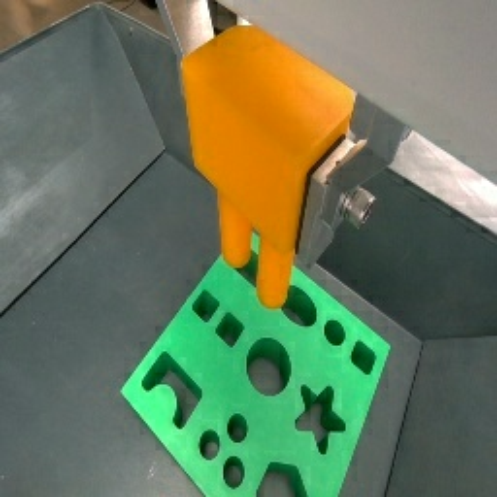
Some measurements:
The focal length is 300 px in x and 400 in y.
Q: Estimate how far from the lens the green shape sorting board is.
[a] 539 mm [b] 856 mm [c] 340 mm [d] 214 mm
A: [c]
